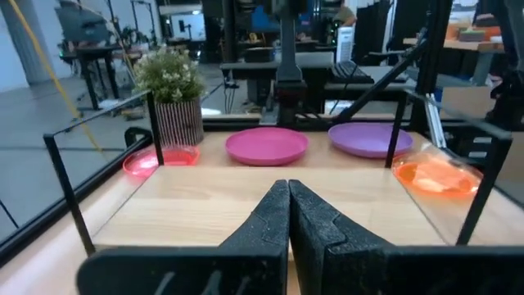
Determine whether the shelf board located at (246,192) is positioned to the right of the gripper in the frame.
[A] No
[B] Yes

A

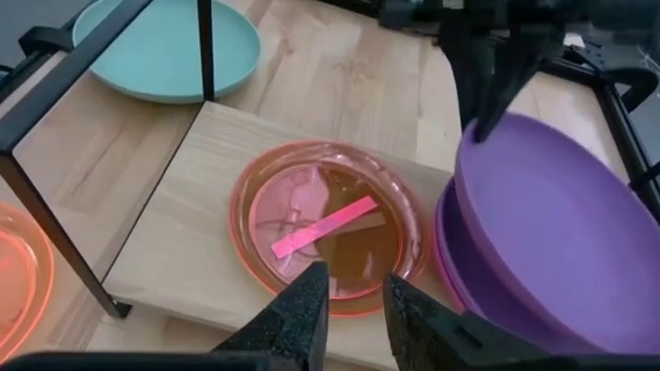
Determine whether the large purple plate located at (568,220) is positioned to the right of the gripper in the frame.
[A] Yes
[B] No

A

